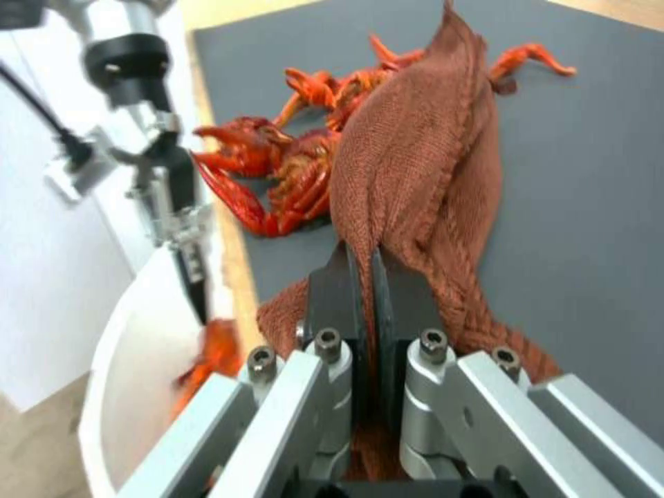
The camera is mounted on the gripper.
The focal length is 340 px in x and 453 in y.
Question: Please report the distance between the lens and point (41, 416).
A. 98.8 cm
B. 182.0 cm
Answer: A.

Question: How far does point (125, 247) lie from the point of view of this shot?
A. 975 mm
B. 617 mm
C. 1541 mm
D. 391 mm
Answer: A.

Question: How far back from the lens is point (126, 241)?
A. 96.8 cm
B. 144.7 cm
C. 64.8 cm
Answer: A.

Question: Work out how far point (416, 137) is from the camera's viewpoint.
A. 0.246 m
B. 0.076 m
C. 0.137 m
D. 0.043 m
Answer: C.

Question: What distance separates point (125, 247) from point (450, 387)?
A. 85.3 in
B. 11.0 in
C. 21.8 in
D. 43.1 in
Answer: D.

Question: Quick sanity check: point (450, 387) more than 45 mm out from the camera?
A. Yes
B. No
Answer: A.

